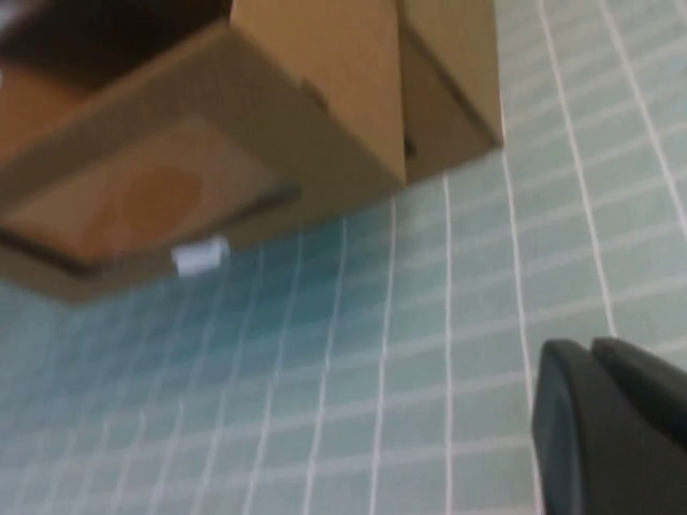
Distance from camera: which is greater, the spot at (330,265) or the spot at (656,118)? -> the spot at (330,265)
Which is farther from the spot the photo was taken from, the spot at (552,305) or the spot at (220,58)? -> the spot at (552,305)
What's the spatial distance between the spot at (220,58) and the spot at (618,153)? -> approximately 0.275 meters
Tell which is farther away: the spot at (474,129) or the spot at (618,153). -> the spot at (474,129)
